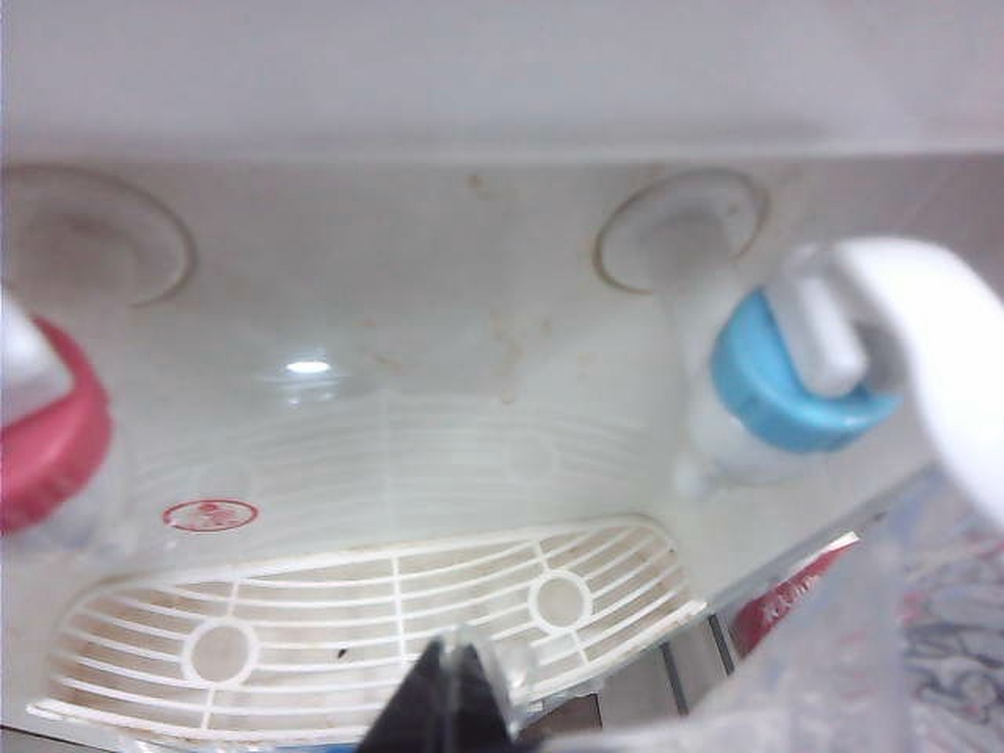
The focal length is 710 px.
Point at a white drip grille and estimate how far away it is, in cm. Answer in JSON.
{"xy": [392, 612], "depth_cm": 26.4}
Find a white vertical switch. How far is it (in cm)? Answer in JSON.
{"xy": [926, 330], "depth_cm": 7.3}
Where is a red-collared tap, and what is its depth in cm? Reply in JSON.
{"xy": [47, 432], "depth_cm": 7.6}
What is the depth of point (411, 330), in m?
0.152
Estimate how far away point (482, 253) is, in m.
0.134
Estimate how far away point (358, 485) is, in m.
0.220
